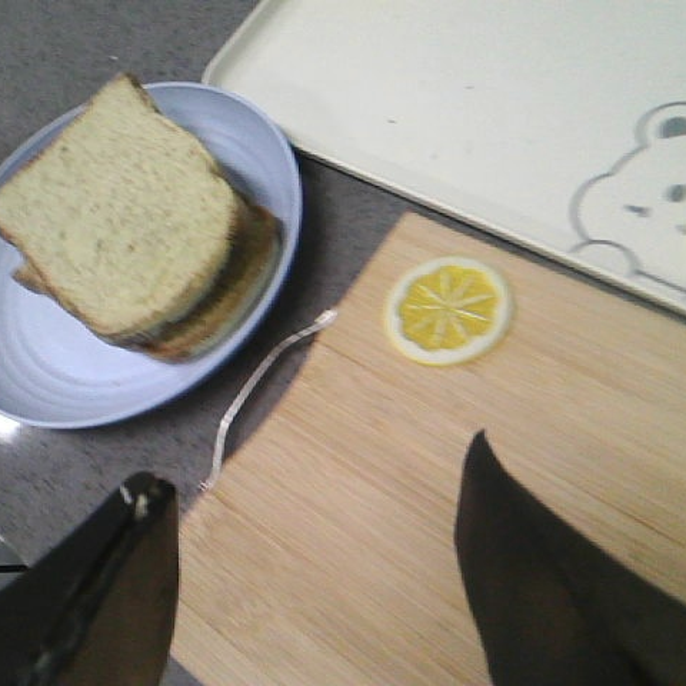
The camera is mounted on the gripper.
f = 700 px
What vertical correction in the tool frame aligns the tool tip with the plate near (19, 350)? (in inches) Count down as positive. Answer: +3.5
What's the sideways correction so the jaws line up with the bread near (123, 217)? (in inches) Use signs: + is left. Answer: +3.8
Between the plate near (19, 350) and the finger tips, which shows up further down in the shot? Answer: the finger tips
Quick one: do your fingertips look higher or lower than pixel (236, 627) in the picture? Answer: higher
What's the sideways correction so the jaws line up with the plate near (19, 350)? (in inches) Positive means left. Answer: +6.7
